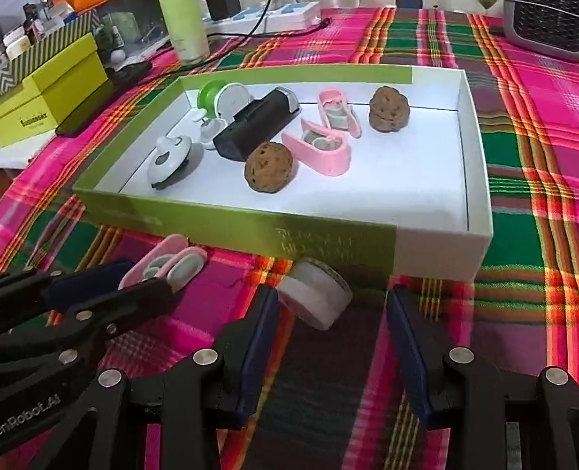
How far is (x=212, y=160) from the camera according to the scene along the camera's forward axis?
22.5 centimetres

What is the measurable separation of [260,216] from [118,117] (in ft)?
0.972

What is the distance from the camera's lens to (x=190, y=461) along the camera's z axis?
0.050 m

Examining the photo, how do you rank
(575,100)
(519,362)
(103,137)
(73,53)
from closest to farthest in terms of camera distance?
(519,362), (575,100), (103,137), (73,53)

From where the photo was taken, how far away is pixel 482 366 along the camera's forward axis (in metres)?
0.068

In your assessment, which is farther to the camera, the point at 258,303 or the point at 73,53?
the point at 73,53

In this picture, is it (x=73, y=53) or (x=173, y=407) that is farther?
(x=73, y=53)

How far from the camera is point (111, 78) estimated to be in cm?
40.2

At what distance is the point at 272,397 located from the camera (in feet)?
0.399

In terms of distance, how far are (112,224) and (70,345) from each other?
0.125m

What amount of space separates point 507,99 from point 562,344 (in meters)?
0.203

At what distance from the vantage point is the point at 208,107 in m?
0.246

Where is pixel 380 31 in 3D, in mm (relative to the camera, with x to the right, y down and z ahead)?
(108, -253, 342)

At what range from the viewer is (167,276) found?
6.12 inches

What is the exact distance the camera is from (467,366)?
0.227 feet

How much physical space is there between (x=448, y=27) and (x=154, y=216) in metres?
0.413

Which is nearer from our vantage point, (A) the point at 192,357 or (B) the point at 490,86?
(A) the point at 192,357

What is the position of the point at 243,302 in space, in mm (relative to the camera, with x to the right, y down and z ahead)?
(-22, 32, 152)

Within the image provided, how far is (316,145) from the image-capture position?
0.643 feet

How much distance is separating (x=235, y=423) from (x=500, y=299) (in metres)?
0.118

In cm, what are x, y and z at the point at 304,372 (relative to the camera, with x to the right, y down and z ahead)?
(0.5, 5.6, 12.6)

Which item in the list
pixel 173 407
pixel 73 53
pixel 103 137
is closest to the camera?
pixel 173 407

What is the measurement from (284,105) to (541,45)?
31.3 centimetres
